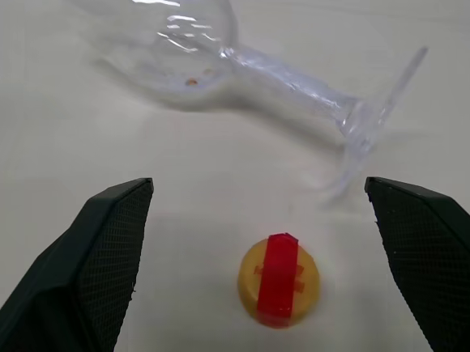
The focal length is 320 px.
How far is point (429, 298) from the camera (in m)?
0.071
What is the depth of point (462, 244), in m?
0.062
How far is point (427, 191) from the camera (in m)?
0.078
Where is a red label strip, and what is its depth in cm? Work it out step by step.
Pixel: (279, 270)
Edges: (272, 325), (282, 233)
Apparent size = sqrt((282 - 272)^2 + (325 - 233)^2) = 93 px
True size ≈ 3.0 cm
Depth = focal length * true size / apparent size = 320 * 3.0 / 93 = 10.3 cm
